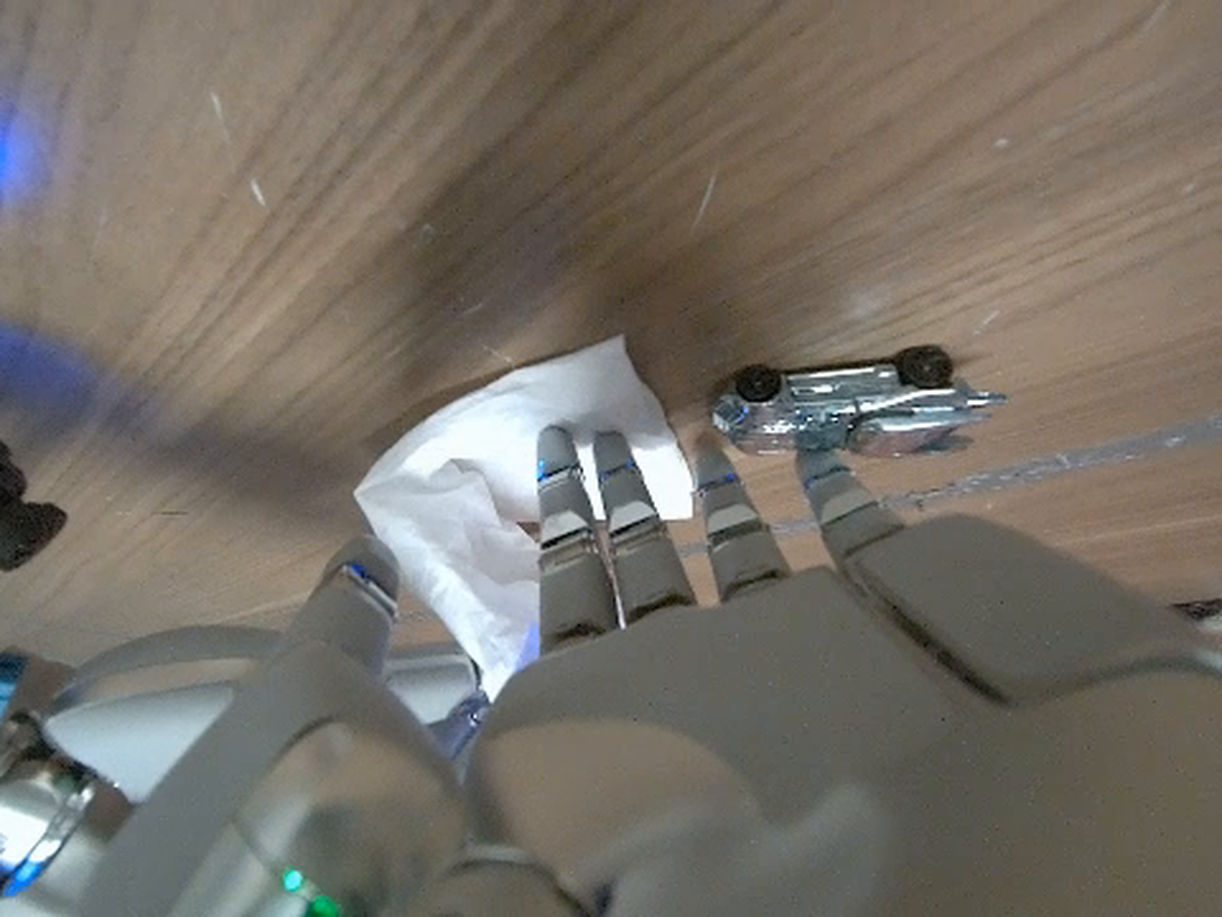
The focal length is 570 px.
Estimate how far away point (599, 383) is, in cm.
16.6
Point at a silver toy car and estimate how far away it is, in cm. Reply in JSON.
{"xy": [859, 403], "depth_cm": 16.6}
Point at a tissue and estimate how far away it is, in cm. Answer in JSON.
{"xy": [490, 497], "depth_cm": 19.9}
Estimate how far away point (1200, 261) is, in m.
0.134
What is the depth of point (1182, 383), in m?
0.172
